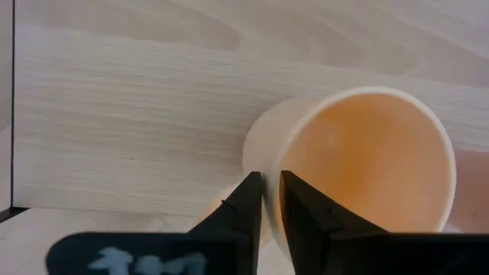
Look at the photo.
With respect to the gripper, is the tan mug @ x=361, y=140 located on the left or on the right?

Right

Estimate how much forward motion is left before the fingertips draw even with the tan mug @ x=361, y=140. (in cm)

Roughly 5.1 centimetres

